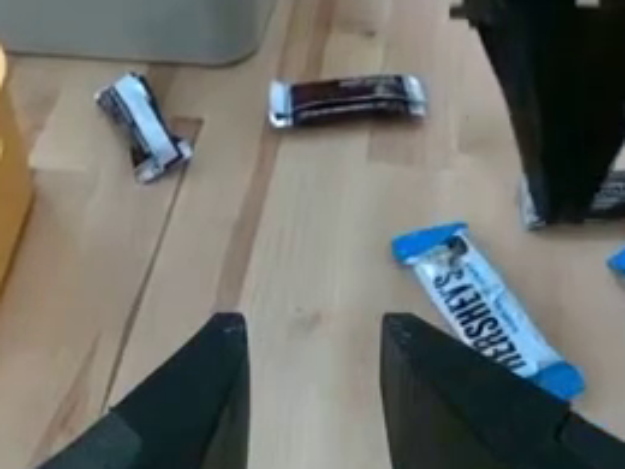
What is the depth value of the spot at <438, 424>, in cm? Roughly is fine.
Roughly 8 centimetres.

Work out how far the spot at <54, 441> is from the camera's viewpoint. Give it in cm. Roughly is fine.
The depth is 31 centimetres.

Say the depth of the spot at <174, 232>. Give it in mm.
Estimated at 367 millimetres.

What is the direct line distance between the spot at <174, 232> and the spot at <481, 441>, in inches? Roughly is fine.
12 inches or so.

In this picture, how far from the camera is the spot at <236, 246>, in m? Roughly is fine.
Depth: 0.36 metres.

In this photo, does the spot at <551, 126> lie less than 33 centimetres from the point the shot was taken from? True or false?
true

